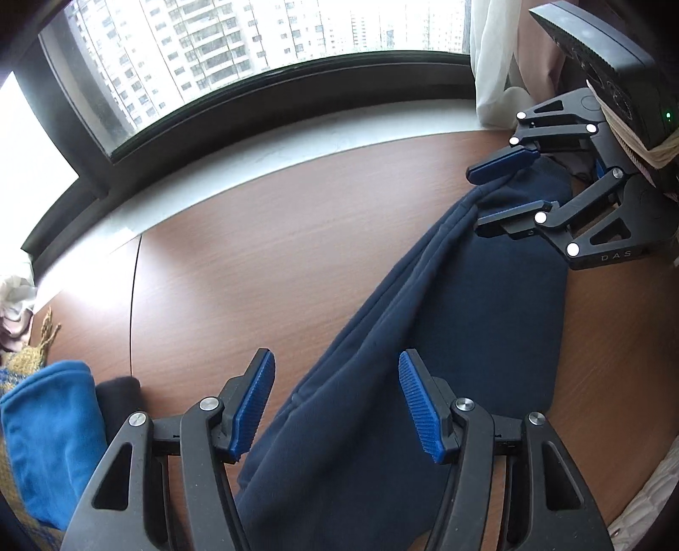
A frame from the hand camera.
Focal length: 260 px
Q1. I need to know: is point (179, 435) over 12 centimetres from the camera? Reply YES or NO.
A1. NO

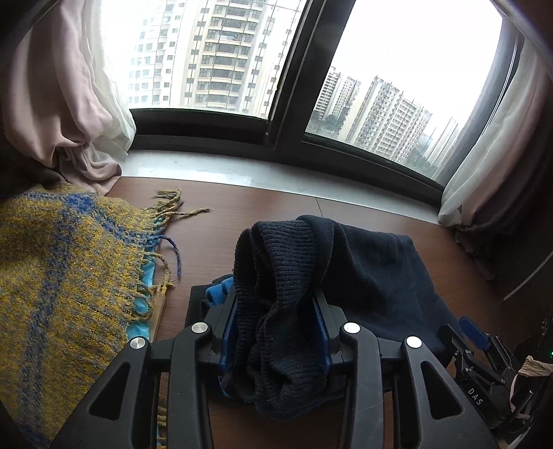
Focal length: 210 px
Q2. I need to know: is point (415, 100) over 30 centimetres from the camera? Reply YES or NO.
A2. YES

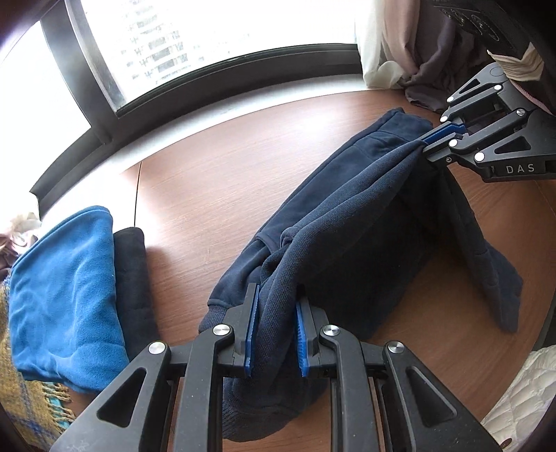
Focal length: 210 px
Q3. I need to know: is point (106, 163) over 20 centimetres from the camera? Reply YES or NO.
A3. YES

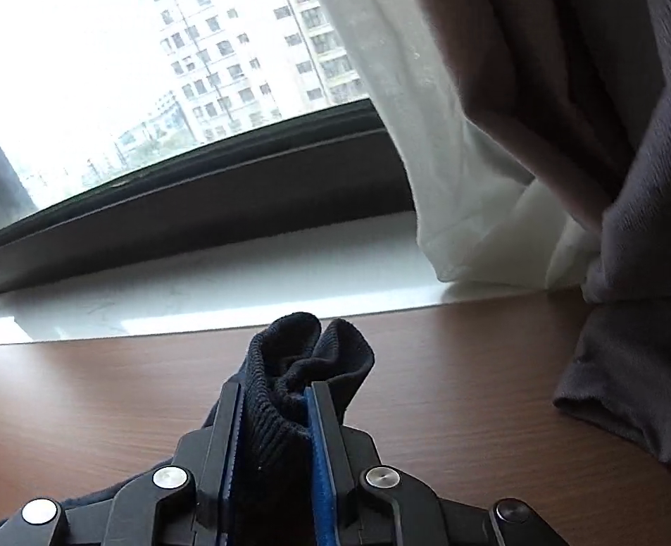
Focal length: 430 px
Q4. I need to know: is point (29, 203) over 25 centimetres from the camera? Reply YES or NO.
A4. YES

